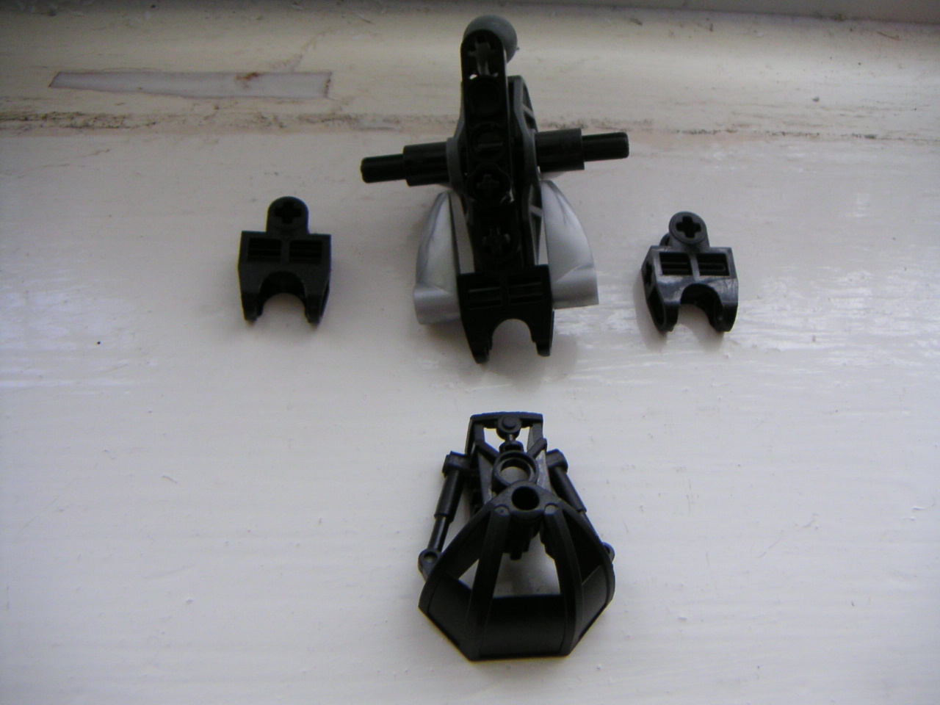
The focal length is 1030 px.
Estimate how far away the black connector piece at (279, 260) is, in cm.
19.3
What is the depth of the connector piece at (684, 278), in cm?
20.1
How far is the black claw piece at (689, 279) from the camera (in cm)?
20.1
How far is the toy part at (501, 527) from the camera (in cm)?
16.9
